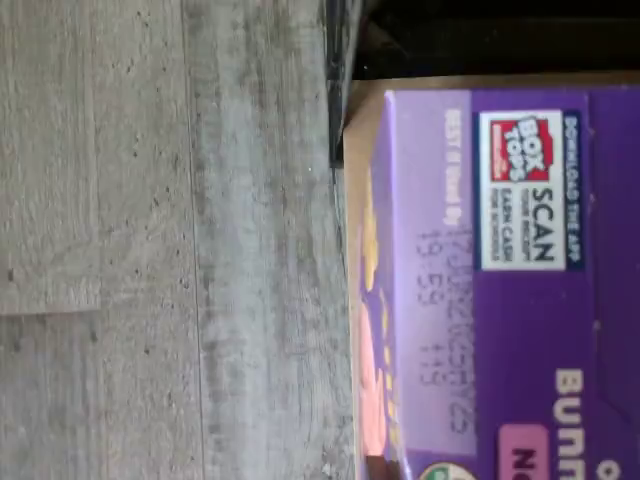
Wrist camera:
- Between pixel x=2, y=393 and pixel x=521, y=62, what's closest to the camera?
- Pixel x=521, y=62.
- Need to know the nearer one: pixel x=66, y=443 or pixel x=621, y=28.
- Pixel x=621, y=28.
- Based on this photo, what's the distance between pixel x=305, y=447 and pixel x=261, y=443, in centimetres?
- 2.7 cm.
- Pixel x=231, y=311 is how far from the camera, in centimetres?
- 36.7 cm.
- Give an estimate of the distance between pixel x=66, y=443 and pixel x=521, y=62. (in centimetres)
- 32.6 cm.
- Distance of pixel x=305, y=447 from camera < 76 cm?
- Yes.
